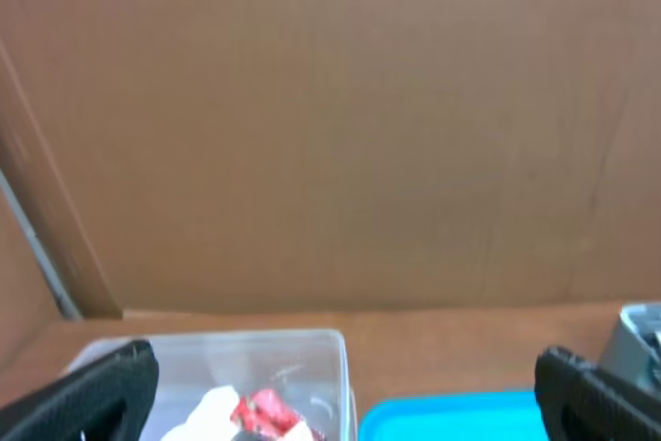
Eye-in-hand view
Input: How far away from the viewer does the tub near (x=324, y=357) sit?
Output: Approximately 0.494 meters.
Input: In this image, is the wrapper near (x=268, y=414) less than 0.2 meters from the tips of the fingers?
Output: no
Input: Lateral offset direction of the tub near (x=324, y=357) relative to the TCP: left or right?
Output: Left!
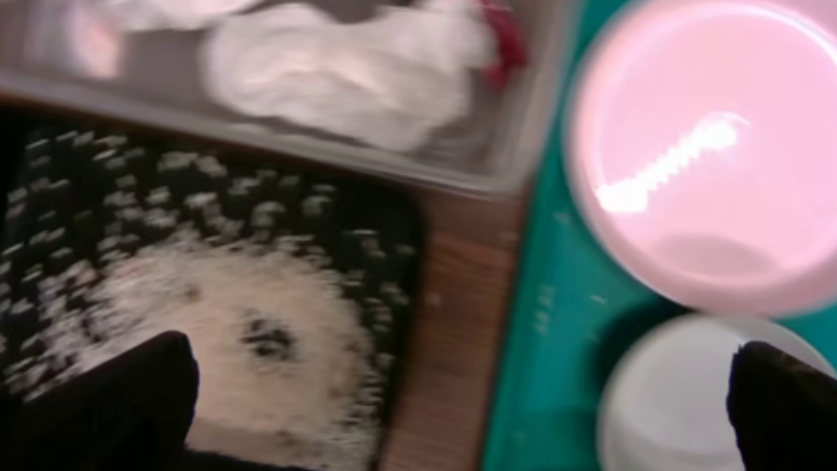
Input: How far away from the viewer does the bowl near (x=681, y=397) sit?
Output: Approximately 0.313 meters.
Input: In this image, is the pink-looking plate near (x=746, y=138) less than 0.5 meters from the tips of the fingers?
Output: yes
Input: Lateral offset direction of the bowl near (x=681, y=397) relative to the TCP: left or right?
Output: Right!
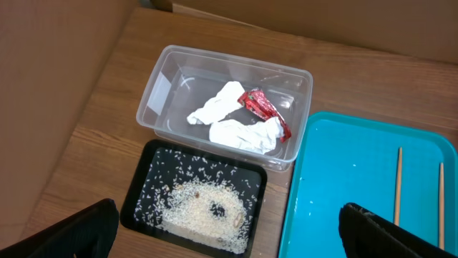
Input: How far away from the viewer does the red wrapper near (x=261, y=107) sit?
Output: Approximately 0.512 meters.
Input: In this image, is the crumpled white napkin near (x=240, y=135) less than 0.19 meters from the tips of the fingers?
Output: no
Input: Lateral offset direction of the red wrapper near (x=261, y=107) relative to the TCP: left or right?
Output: Right!
